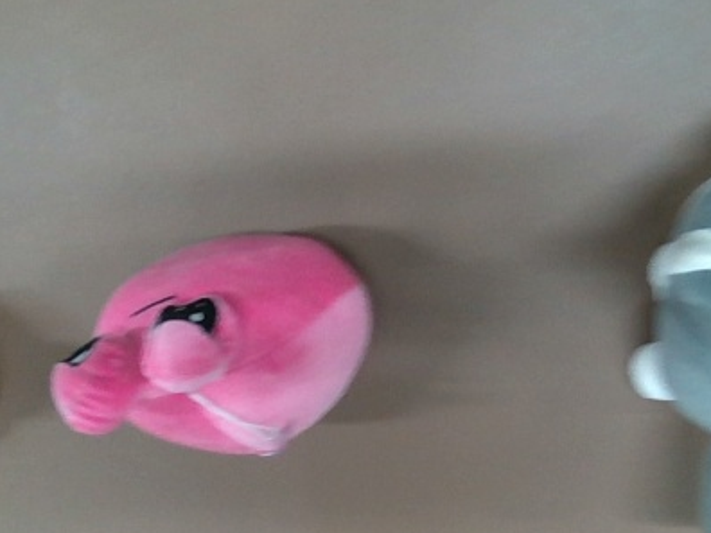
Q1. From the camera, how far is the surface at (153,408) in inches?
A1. about 16.1 inches

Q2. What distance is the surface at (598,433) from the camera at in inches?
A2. about 19.6 inches

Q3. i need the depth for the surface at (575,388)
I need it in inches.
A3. about 19.4 inches

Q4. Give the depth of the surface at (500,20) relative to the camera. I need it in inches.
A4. about 17.9 inches

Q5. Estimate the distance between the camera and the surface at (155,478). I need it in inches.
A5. about 23.6 inches

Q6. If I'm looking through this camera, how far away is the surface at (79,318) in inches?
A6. about 22.8 inches

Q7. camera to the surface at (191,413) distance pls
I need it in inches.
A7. about 16.0 inches

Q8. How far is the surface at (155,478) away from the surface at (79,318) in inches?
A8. about 6.1 inches

